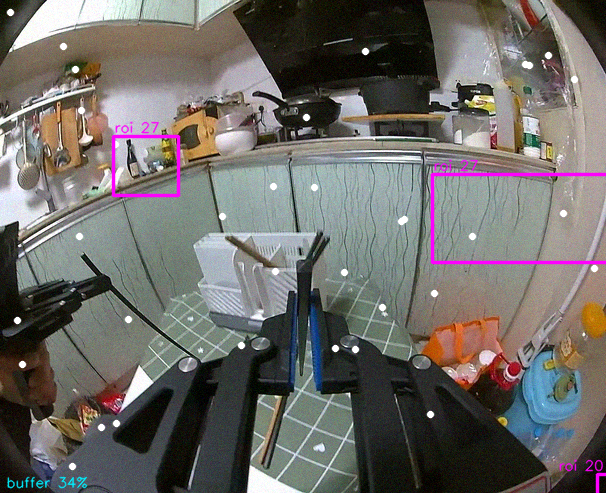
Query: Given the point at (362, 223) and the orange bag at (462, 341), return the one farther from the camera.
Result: the point at (362, 223)
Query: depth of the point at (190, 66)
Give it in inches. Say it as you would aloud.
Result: forty-nine inches
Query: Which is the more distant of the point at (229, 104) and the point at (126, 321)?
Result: the point at (229, 104)
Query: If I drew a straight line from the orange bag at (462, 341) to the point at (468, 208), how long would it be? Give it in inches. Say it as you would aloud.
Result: fifteen inches
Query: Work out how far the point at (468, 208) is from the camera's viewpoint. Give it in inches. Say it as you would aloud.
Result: twenty-one inches
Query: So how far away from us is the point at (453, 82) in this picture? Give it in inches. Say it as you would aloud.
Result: thirty inches
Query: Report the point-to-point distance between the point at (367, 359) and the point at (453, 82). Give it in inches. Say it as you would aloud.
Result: fifty-one inches
